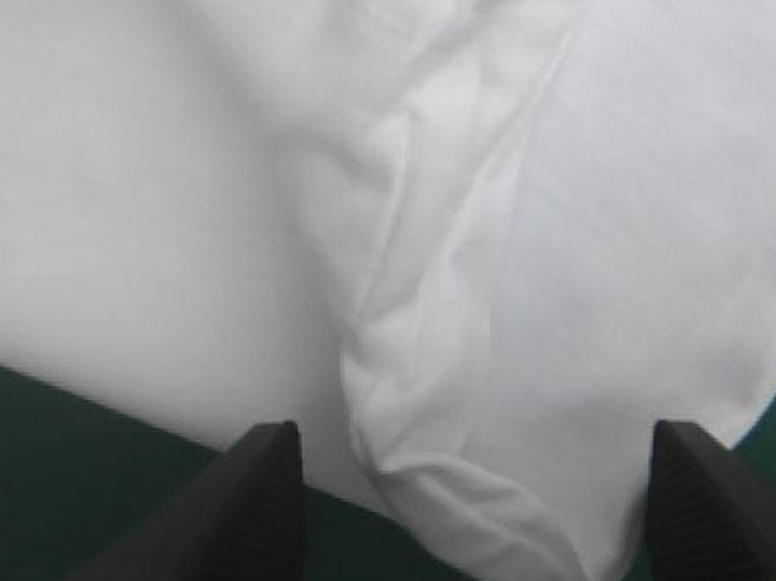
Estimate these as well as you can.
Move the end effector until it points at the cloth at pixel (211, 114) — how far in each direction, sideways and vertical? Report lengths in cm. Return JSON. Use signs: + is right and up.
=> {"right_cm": -4.0, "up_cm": 4.7}
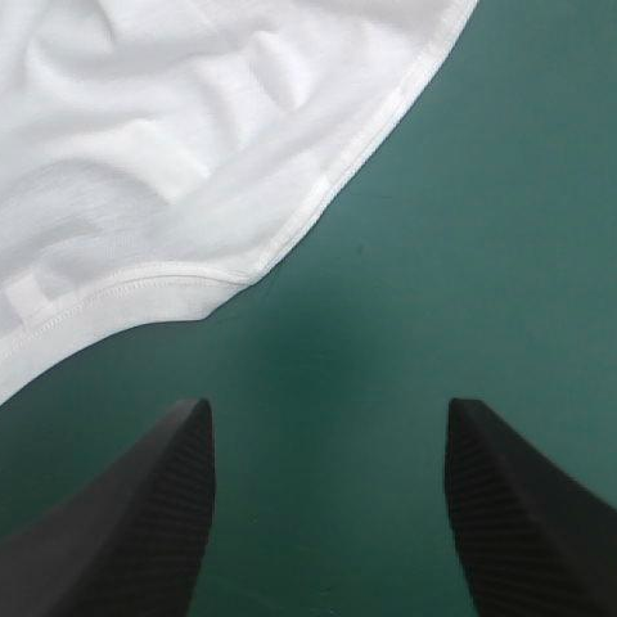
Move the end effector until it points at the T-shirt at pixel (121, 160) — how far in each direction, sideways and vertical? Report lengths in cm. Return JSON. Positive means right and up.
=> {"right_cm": -8.7, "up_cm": 2.4}
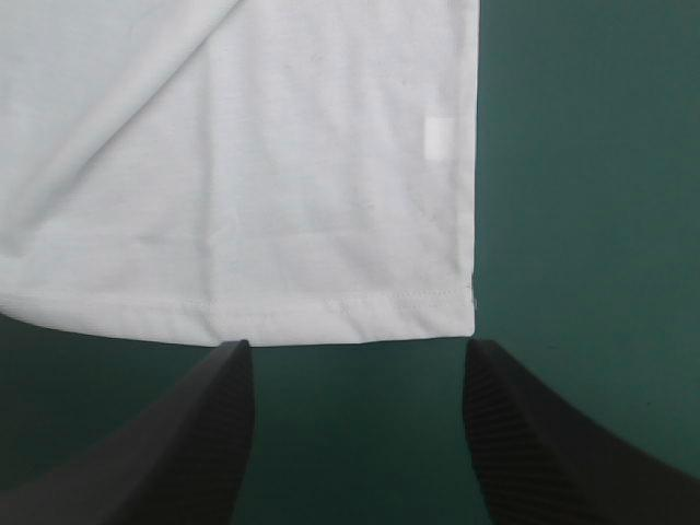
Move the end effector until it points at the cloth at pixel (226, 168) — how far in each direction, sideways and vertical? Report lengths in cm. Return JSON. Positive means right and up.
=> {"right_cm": -6.0, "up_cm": 1.3}
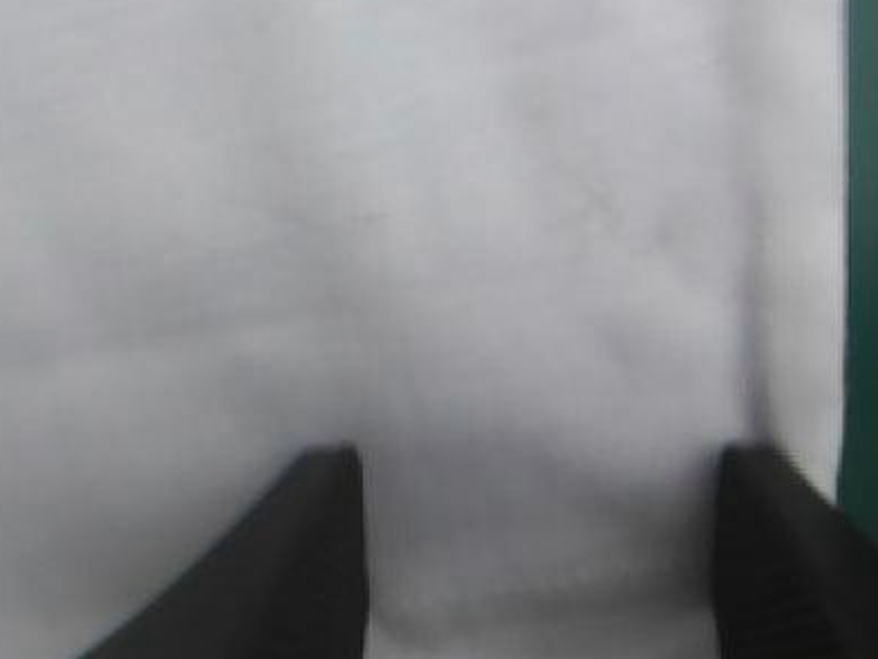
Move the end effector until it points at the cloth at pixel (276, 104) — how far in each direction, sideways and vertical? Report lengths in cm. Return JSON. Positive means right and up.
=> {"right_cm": -2.6, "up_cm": 4.6}
